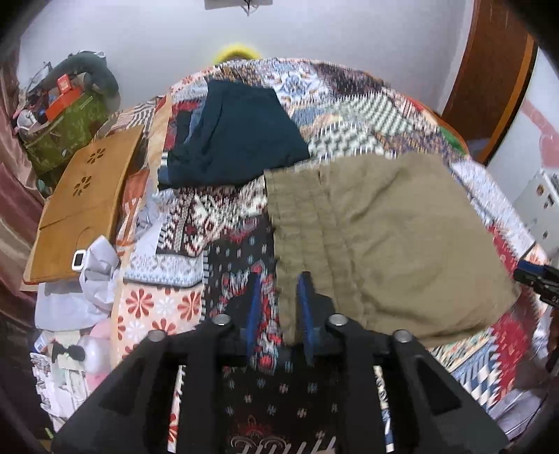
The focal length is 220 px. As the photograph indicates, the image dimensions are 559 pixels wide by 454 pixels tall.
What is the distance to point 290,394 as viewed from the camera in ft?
0.352

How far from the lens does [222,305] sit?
191mm

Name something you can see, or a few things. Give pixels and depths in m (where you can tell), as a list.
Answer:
- wooden lap table (84,203)
- folded dark navy garment (238,136): 0.375 m
- patchwork bedspread (231,251): 0.225 m
- green bag (66,133)

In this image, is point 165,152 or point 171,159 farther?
point 165,152

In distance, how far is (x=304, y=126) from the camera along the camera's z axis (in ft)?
1.381

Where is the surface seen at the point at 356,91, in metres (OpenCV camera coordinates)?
(0.244, -0.428, 0.560)

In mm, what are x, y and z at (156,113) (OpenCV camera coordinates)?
(-403, -364, 542)

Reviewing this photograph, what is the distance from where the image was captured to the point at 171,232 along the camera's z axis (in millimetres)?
283

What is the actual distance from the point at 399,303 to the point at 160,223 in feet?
1.048

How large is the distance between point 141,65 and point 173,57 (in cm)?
23.0

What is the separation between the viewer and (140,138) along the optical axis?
52.0 centimetres

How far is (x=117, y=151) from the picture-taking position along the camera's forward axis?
464mm

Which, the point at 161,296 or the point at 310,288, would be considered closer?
the point at 310,288

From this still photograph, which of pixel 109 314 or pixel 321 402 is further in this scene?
pixel 109 314

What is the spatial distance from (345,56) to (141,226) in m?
1.686

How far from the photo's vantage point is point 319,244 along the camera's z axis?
5.71 inches

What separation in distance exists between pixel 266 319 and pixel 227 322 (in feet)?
0.267

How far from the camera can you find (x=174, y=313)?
21.9 centimetres
